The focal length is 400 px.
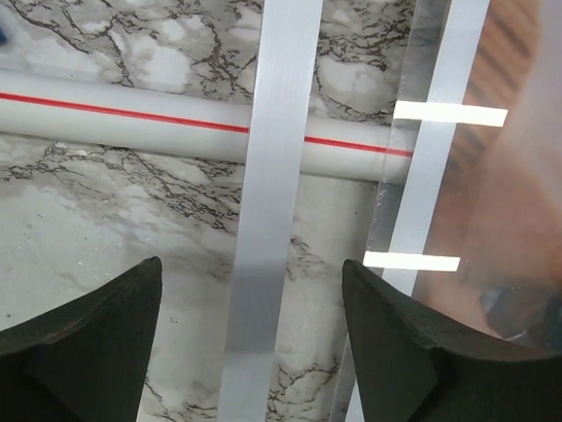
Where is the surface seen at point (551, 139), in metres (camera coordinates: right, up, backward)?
(0.119, 0.032, -0.180)

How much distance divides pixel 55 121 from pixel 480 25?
0.177 meters

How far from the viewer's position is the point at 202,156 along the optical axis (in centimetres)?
17.7

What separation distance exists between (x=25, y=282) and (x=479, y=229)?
8.26 inches

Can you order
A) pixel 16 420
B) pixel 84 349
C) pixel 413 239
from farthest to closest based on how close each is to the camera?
pixel 413 239 > pixel 84 349 > pixel 16 420

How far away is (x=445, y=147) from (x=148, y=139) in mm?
125

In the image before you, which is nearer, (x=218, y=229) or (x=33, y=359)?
(x=33, y=359)

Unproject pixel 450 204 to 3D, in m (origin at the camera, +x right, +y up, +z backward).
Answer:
(0.074, 0.003, -0.179)

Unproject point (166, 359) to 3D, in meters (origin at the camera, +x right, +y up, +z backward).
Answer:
(-0.056, -0.073, -0.194)

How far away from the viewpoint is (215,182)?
192 millimetres

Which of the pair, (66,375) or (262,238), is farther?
(262,238)

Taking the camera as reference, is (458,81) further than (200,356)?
No

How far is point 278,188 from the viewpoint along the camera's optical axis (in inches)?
5.97

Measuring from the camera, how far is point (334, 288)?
0.203m

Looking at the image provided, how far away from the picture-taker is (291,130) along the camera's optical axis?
0.486 feet

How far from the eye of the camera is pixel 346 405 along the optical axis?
0.645 ft

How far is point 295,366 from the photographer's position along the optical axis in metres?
0.203

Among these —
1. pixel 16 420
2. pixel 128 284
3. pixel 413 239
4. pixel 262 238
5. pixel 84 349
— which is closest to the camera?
pixel 16 420

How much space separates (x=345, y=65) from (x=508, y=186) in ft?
0.307

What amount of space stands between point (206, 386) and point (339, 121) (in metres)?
0.142

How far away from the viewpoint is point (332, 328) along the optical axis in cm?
20.5

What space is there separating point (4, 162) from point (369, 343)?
0.174 m

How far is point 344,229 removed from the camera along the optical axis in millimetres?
202
